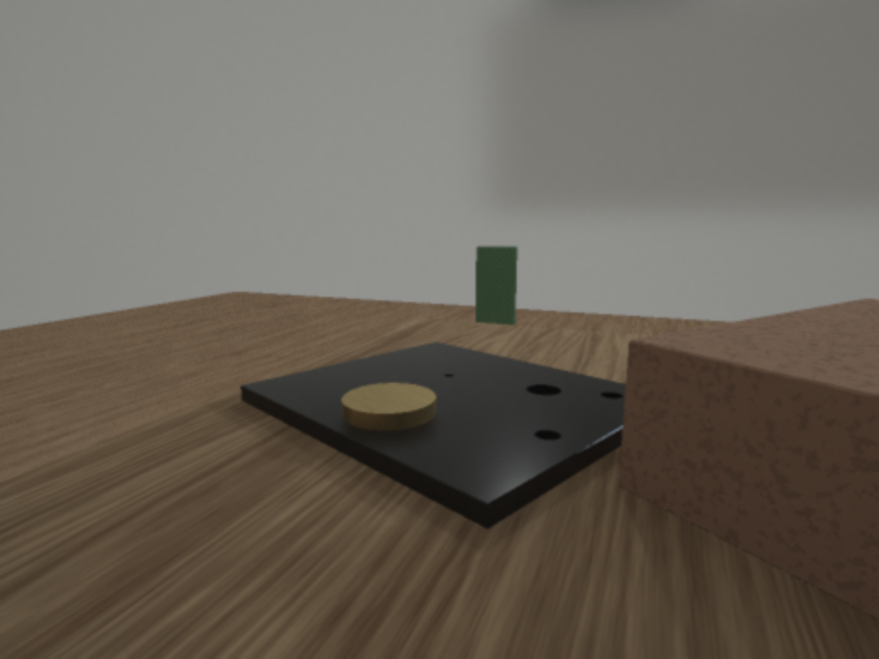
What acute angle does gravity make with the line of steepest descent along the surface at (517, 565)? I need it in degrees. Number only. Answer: 90
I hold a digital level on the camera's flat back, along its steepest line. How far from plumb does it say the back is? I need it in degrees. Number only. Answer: 12
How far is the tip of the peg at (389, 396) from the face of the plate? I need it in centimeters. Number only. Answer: 1
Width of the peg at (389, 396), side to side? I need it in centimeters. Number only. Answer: 5
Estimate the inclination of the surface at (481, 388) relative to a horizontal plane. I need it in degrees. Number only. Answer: 0
